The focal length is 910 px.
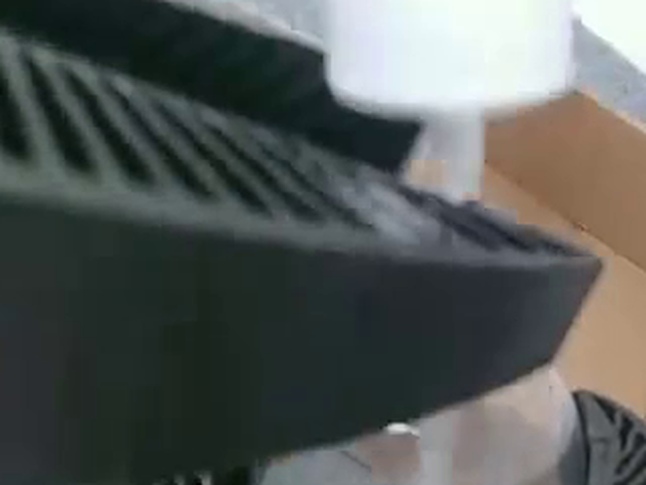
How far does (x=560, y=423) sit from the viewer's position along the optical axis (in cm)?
10.9

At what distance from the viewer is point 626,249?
13.81 inches

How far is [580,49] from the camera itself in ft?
1.550

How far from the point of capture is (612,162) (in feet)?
1.098
